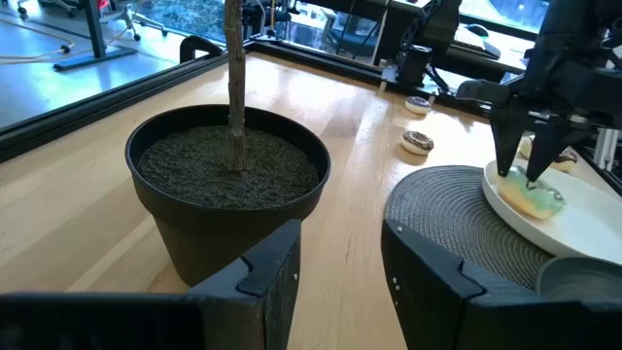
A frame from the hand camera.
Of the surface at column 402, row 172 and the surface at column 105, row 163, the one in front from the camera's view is the surface at column 105, row 163.
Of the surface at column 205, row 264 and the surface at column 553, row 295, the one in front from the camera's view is the surface at column 205, row 264.
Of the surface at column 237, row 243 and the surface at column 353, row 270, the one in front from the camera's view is the surface at column 237, row 243.
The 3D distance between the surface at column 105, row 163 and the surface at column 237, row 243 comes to 0.21 meters.
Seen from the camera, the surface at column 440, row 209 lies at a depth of 0.35 meters.
